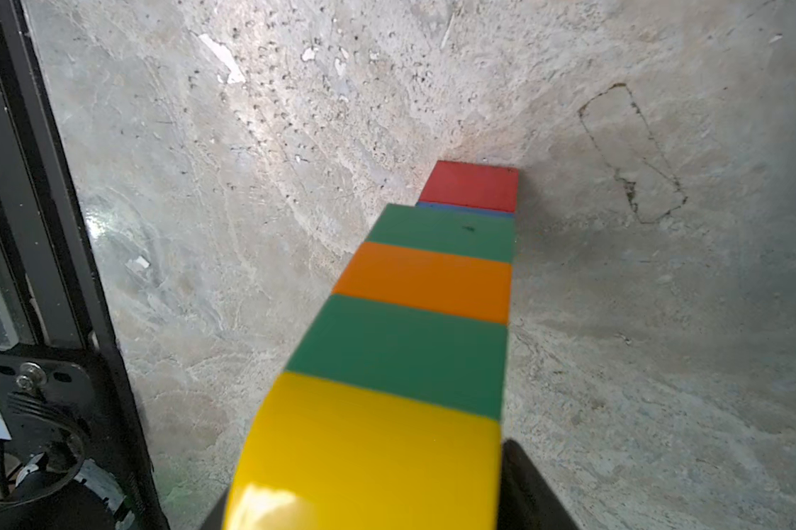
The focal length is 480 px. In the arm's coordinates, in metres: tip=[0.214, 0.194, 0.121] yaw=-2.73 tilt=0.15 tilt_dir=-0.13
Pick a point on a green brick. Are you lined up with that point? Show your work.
Green brick: pixel (380, 347)
Spot straight below the gripper: (415, 214)
Offset right in the image: about 0.002 m
Offset up in the image: about 0.034 m (as if seen from straight overhead; perspective puts the point's pixel below the landing spot)
Image right, in the arm's axes = (cos(yaw), sin(yaw)) = (cos(-2.73), sin(-2.73)) = (-0.916, -0.400)
Image up, in the arm's axes = (-sin(yaw), cos(yaw)) = (0.400, -0.916)
Move = offset right * image right + offset up * image up = 0.002 * (-0.916, -0.400) + 0.034 * (0.400, -0.916) = (0.012, -0.032) m
Goal = tip + move = (0.214, 0.194) + (0.012, -0.032) = (0.226, 0.162) m
Distance to move = sqrt(0.012^2 + (-0.032)^2) = 0.034 m
Lined up (within 0.02 m)? 0.034 >= 0.02, so no
